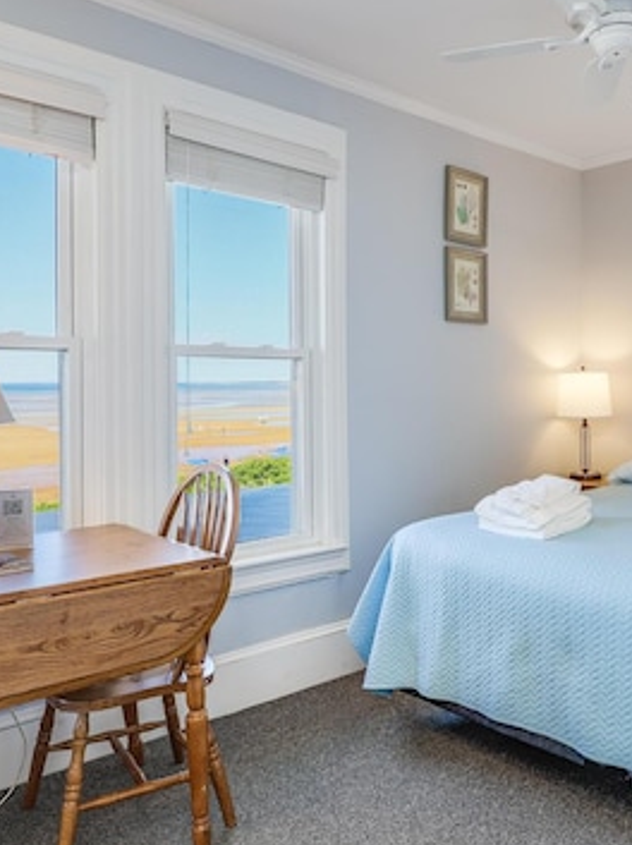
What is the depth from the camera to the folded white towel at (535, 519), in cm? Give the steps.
Opposite edges: (476, 519), (591, 516)
True span across the view ≈ 36.1 cm
Apparent span = √((591 - 476)² + (519 - 516)²) = 115 px
Focal length ≈ 770 px
Distance from the camera = focal length · true span / apparent span = 770 · 36.1 / 115 = 241.7 cm
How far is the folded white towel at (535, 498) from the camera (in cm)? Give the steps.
Opposite edges: (477, 515), (577, 482)
True span across the view ≈ 33.4 cm
Apparent span = √((577 - 477)² + (515 - 482)²) = 105 px
Distance from the camera = focal length · true span / apparent span = 770 · 33.4 / 105 = 244.9 cm
